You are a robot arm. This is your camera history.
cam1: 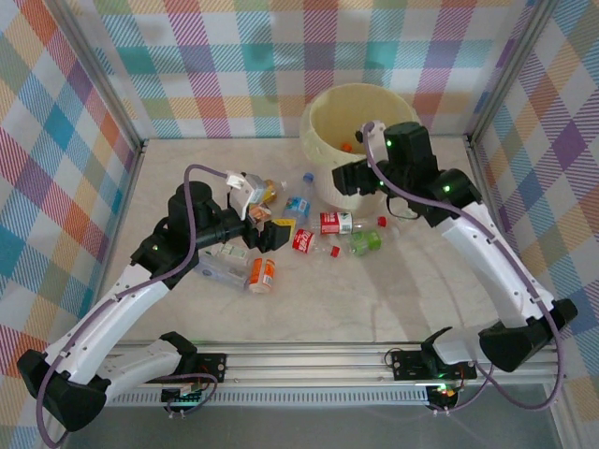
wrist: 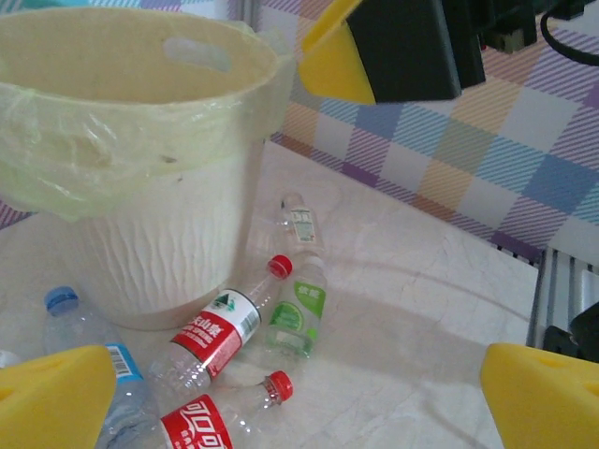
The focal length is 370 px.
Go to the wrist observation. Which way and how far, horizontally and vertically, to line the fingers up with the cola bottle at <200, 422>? 0.083 m to the left, 0.225 m down
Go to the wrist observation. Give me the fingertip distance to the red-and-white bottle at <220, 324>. 0.325 m
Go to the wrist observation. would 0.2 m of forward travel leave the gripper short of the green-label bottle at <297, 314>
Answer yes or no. Yes
